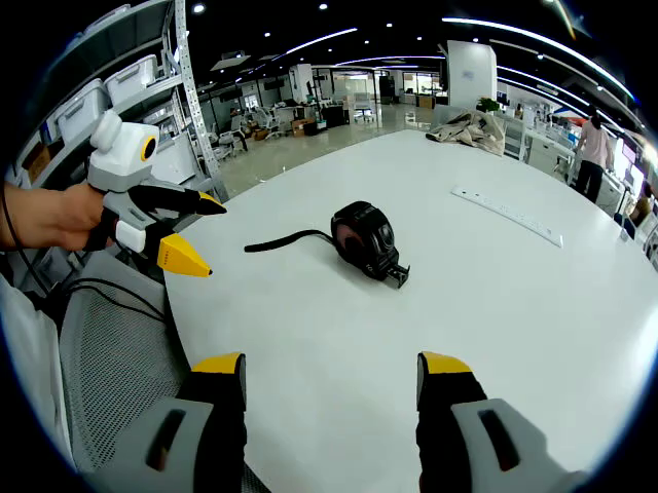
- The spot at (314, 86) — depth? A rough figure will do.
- Approximately 4.1 metres.
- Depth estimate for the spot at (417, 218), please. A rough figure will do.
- Around 0.4 metres.
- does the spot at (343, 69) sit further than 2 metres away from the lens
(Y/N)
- Y
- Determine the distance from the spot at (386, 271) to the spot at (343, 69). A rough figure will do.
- That's roughly 6.7 metres.
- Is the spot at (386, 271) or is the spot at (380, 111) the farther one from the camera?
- The spot at (380, 111) is farther.
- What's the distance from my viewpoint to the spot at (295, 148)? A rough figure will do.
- Roughly 3.4 metres from the viewpoint.
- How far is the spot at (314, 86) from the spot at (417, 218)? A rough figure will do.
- Approximately 5.5 metres.
